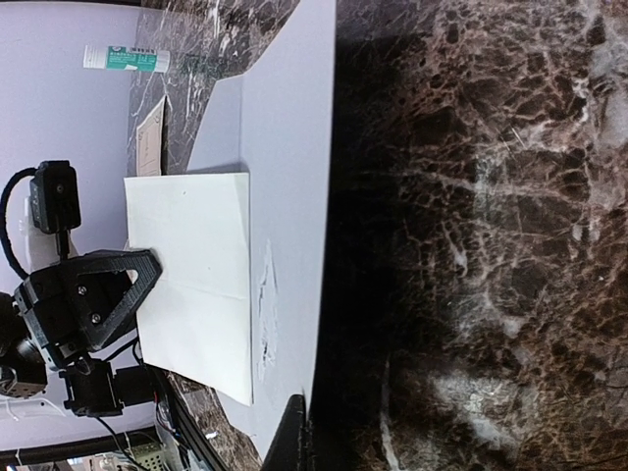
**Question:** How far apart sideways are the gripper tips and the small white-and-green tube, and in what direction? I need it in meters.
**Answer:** Left 0.184 m.

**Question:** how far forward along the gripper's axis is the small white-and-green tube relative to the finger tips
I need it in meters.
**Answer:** 0.244 m.

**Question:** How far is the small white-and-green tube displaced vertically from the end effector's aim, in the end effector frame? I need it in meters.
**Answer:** Up 0.131 m.

